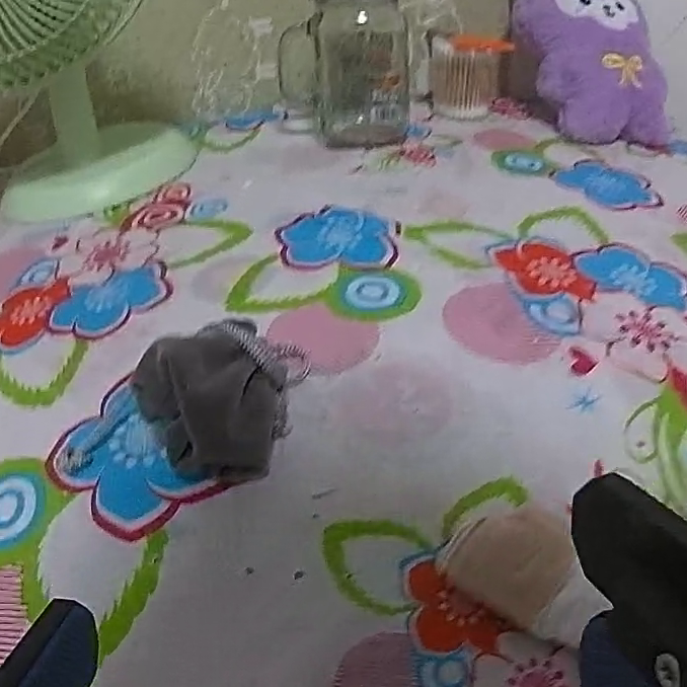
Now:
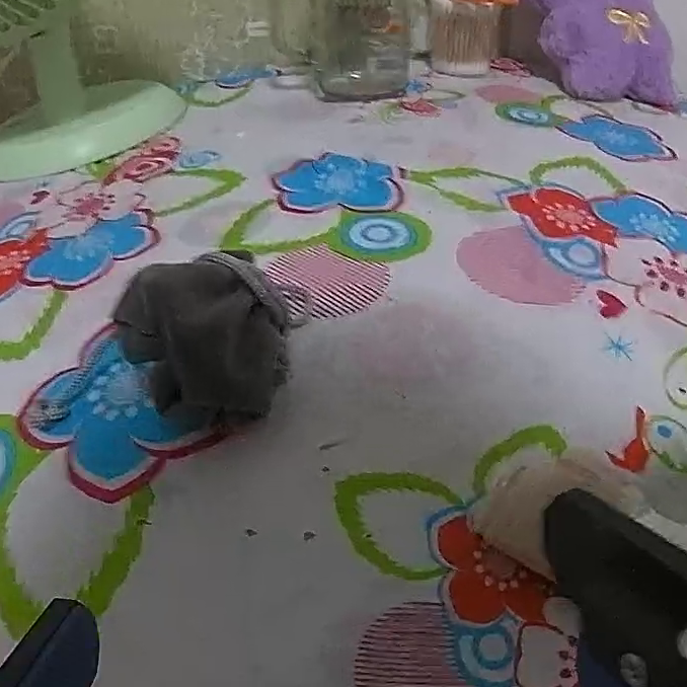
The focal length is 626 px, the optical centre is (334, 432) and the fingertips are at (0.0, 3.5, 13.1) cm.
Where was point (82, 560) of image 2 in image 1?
[106, 592]
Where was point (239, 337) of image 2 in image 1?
[242, 400]
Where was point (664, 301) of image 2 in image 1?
[633, 356]
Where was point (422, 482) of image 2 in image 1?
[397, 529]
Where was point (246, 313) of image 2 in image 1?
[248, 379]
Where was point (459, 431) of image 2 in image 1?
[433, 482]
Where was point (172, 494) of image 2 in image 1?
[183, 536]
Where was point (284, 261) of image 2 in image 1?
[284, 320]
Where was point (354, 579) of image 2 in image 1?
[335, 612]
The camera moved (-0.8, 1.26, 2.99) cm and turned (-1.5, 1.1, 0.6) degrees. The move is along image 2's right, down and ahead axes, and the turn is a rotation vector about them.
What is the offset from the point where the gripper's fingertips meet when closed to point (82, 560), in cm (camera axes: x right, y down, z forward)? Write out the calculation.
In image 1: (106, 592)
Lens distortion: too large to triangulate
Estimated depth: about 17.1 cm
Right of the camera: about -7.4 cm
Down from the camera: about 3.8 cm
From the fingertips = (right, down, depth) - fingertips = (-7.4, 3.8, 17.1) - (0.0, 3.5, 13.1) = (-7.4, 0.3, 4.0) cm
Would closing now pinch that exact spot? no
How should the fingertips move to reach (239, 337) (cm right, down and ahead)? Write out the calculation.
In image 1: (242, 400)
Lens distortion: small
Corrected for the turn = (242, 400) rotated by (1.5, -1.1, -0.6) degrees = (229, 384)
Parallax in y = 384 - 337 = 47 px
Pixels from centre = 384 - 432 = -48 px
Depth = (focal length * move down - pixels from centre * move ahead) / parallax = (626 * 1.26 - (-48) * 2.99) / 47 = (788.76 - (-143.52)) / 47 = 932.28 / 47 = 19.8 cm
Right of the camera = (x - centre x) * depth / focal length = (239 - 334) * 19.8 / 626 = -3.0 cm
Down from the camera = (y - centre y) * depth / focal length = (337 - 432) * 19.8 / 626 = -3.0 cm
From the fingertips = (right, down, depth) - fingertips = (-3.0, -3.0, 19.8) - (0.0, 3.5, 13.1) = (-3.0, -6.5, 6.7) cm
Would closing now pinch that exact spot? no
